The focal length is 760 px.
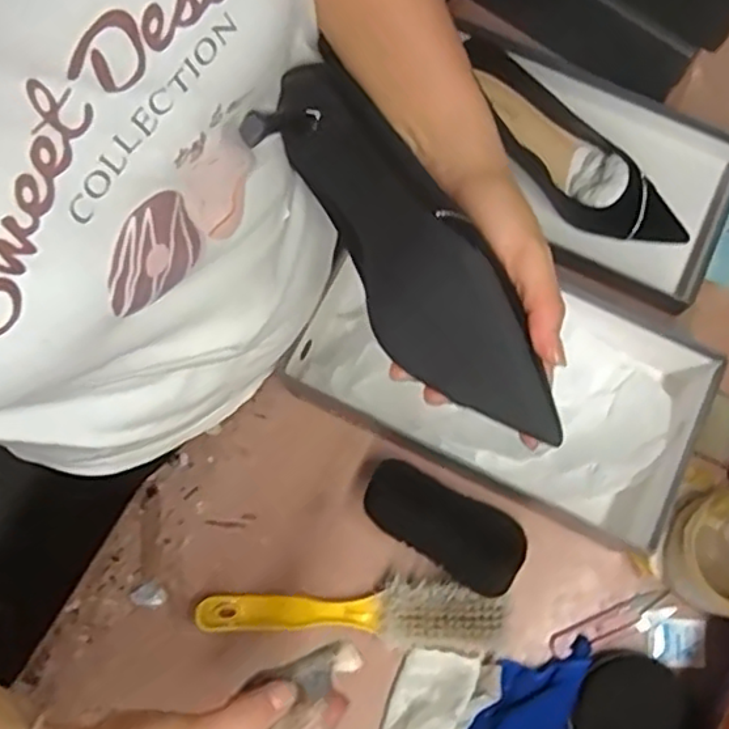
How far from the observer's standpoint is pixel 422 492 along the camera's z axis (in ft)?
1.897

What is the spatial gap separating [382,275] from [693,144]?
435 millimetres

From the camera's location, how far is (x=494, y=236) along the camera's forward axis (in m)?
0.368

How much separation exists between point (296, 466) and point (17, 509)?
87.7 centimetres

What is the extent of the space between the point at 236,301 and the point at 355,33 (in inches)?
5.96

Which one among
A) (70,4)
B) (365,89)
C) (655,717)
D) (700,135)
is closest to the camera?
(70,4)

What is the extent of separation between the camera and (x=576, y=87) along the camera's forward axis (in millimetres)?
667

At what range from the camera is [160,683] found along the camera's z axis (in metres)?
0.580

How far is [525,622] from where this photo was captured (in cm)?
58.2

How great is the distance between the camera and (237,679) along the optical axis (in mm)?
572

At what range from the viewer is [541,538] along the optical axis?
59.5 centimetres

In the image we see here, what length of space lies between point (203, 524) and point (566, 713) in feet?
1.012

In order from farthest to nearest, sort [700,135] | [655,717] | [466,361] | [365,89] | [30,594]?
[30,594] → [700,135] → [655,717] → [365,89] → [466,361]

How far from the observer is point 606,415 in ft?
2.006

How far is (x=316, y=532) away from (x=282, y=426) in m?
0.089

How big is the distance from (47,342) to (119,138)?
0.255ft

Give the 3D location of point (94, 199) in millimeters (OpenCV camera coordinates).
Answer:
(-92, -57, 273)

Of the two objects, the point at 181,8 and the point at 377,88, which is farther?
the point at 377,88

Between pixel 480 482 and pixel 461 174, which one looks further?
pixel 480 482

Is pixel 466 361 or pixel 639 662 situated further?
pixel 639 662

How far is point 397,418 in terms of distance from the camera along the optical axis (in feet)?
1.779

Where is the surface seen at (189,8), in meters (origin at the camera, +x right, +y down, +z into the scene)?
(-0.058, -0.120, 0.261)

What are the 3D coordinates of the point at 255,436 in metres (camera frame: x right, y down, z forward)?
(-0.086, 0.058, 0.628)
